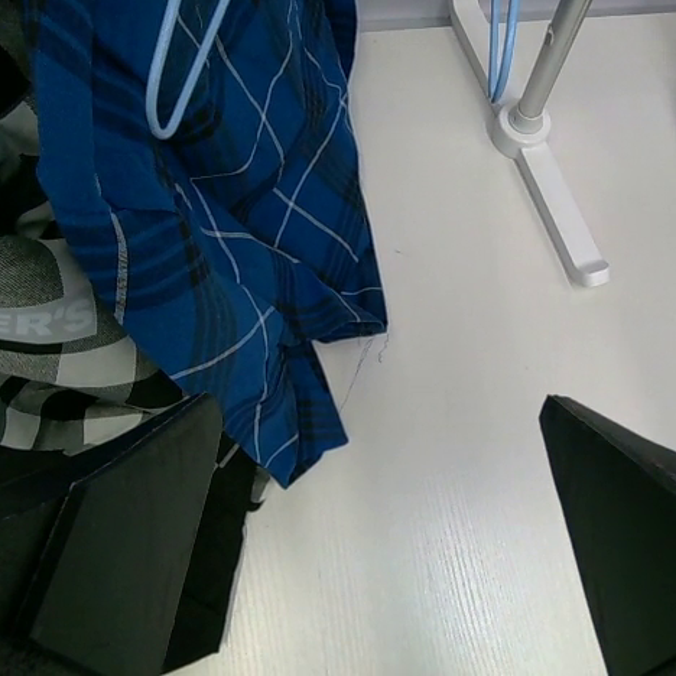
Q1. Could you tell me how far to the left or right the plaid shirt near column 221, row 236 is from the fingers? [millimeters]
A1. left by 93

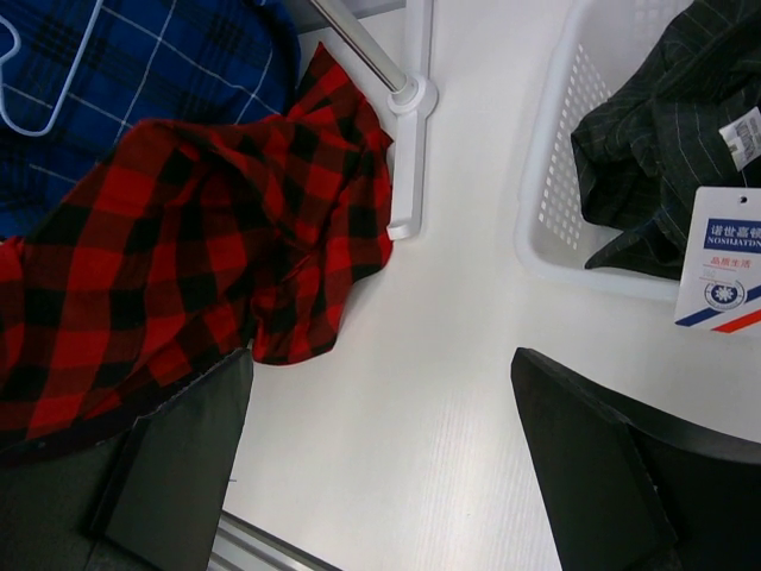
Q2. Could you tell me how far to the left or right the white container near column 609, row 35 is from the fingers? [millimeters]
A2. right by 200

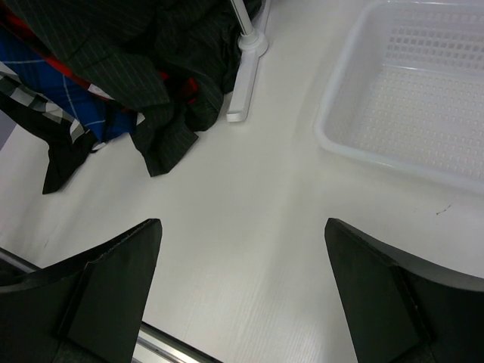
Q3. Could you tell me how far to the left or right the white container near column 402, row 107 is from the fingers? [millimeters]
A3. right by 256

